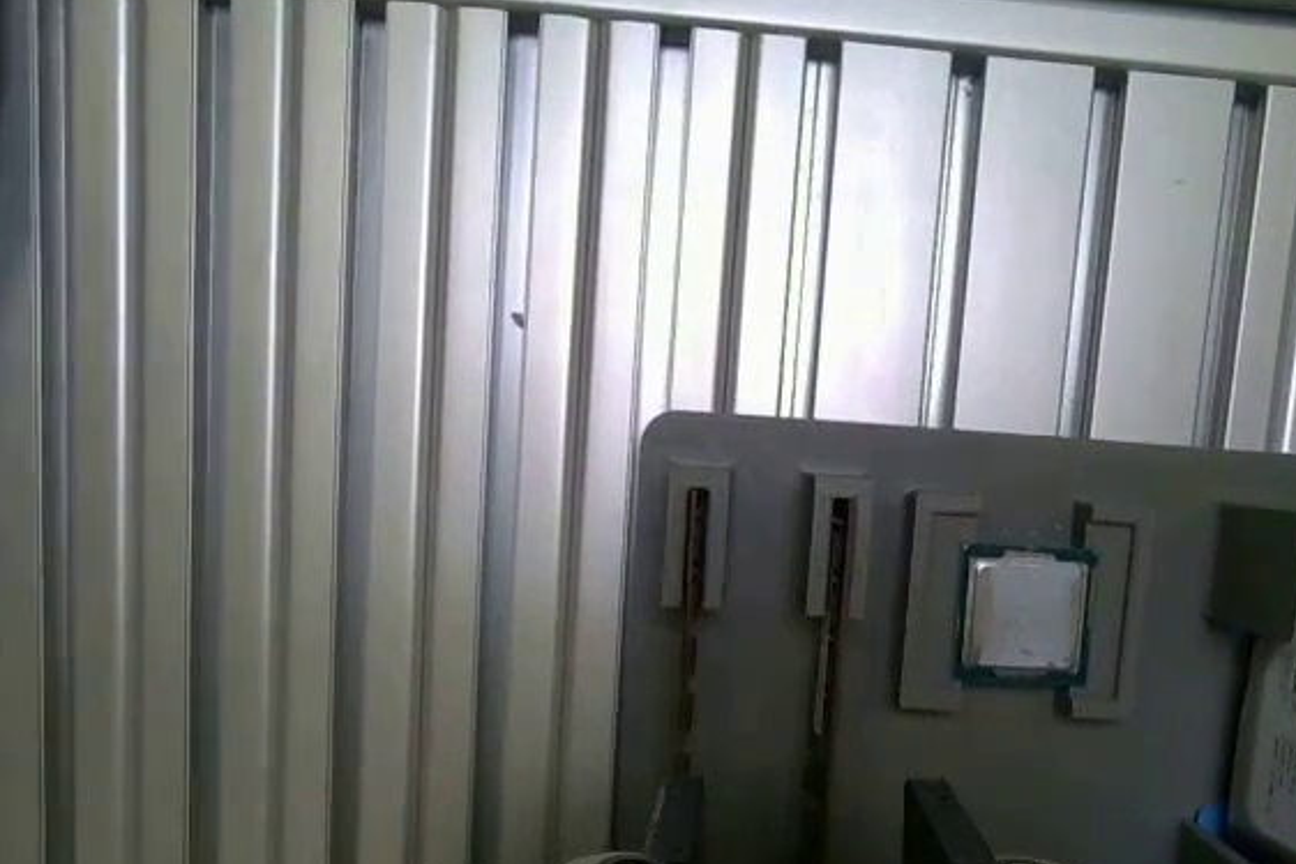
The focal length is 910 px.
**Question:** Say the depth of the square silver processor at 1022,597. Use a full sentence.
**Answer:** The square silver processor at 1022,597 appears at a camera distance of 9.4 in.

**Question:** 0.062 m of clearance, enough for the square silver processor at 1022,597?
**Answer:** yes

